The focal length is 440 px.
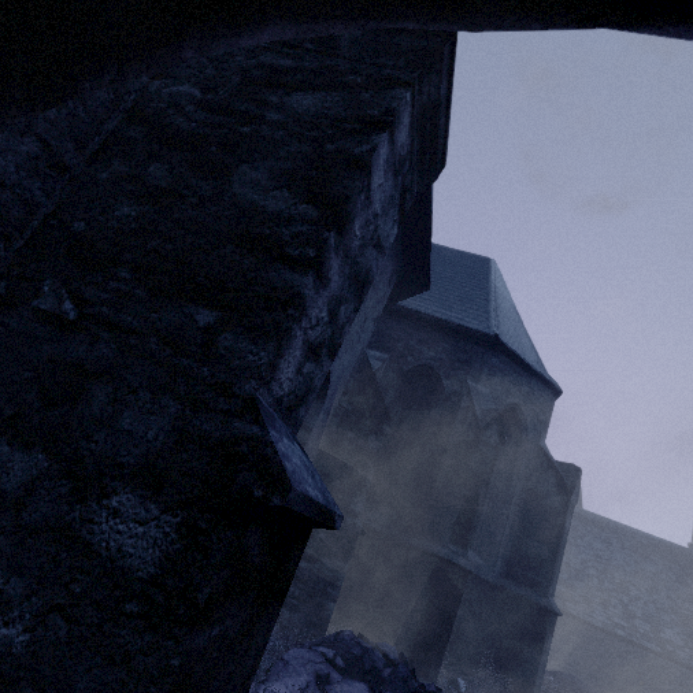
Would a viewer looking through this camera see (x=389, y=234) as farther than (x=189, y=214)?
Yes

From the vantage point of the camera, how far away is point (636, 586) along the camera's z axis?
21851 millimetres

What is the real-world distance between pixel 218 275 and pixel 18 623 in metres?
1.08

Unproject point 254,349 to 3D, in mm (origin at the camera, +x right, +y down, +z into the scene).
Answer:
(-283, 12, 1354)

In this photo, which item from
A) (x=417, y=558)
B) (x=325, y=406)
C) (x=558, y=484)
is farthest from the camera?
(x=558, y=484)

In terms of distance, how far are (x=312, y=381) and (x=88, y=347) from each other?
804 mm

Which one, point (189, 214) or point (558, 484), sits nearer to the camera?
point (189, 214)

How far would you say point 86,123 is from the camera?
1.82 meters

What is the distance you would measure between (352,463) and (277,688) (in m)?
3.53

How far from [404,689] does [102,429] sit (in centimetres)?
656

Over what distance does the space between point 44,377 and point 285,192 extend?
1.01 meters

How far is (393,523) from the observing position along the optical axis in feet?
31.2

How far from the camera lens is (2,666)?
106 centimetres

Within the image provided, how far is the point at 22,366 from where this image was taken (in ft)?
4.72

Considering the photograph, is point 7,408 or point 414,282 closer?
point 7,408

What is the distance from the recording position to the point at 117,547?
1142 mm

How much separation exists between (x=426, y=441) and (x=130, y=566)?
9.54 metres

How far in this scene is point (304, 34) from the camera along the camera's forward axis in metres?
1.00

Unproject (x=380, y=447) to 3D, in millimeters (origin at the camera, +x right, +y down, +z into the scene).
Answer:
(617, 1836, 7898)

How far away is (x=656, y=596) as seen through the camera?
70.6 feet

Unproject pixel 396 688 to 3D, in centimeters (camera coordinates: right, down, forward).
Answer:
(68, 462, 580)

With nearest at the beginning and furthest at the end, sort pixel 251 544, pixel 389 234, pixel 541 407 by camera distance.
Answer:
pixel 251 544 → pixel 389 234 → pixel 541 407

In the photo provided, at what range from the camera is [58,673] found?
103 centimetres
